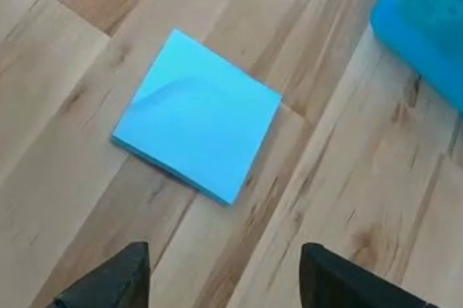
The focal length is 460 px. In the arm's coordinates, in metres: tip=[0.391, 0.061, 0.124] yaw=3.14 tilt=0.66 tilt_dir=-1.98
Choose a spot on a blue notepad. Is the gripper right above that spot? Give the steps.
Blue notepad: at (198, 111)
Where the gripper would land: (133, 287)
Gap right in the picture ≈ 0.033 m
Gap up in the picture ≈ 0.098 m
Picture right, in the arm's axes = (cos(yaw), sin(yaw)) = (cos(3.14), sin(3.14)) = (-1.000, 0.002)
Picture up, in the arm's axes = (-sin(yaw), cos(yaw)) = (-0.002, -1.000)
Move = gap right × picture right + gap up × picture up = 0.033 × (-1.000, 0.002) + 0.098 × (-0.002, -1.000) = (-0.033, -0.098) m
New position = tip + move = (0.391, 0.061) + (-0.033, -0.098) = (0.358, -0.037) m
Length of the move = √((-0.033)² + (-0.098)²) = 0.103 m
Lined up (within 0.02 m)? 0.103 ≥ 0.02, so no
